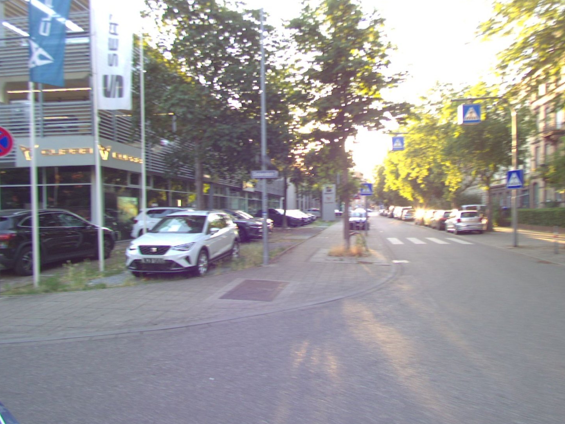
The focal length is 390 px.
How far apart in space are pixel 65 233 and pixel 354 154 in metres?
9.26

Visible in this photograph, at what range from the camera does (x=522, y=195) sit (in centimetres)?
4288

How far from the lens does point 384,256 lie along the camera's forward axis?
531 inches

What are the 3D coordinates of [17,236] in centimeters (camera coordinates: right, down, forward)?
(-634, 57, 974)

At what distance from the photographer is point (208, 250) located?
9549mm

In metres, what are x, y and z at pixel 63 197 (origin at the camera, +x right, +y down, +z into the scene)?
(-18.46, -1.19, 34.19)

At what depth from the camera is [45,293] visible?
26.1 ft

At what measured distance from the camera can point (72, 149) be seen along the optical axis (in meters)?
14.6

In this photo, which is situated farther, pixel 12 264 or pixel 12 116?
pixel 12 116

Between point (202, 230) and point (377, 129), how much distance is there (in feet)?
25.1

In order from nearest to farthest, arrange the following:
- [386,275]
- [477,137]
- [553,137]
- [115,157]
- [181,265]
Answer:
[181,265]
[386,275]
[115,157]
[477,137]
[553,137]

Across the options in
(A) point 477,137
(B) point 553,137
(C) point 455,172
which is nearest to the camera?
(A) point 477,137

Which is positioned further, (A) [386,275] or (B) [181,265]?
(A) [386,275]

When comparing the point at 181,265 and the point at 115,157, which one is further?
the point at 115,157

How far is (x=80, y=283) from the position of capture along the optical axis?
8475 millimetres

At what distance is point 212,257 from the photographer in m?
9.92

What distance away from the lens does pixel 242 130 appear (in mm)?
11723

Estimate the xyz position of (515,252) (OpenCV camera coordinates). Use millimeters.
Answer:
(8698, 1466, 14076)

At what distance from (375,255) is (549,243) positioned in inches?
334

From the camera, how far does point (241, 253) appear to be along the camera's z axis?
43.9 ft

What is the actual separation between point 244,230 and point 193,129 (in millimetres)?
6775

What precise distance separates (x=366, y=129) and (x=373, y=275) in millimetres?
4310

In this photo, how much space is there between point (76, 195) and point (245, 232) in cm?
2243
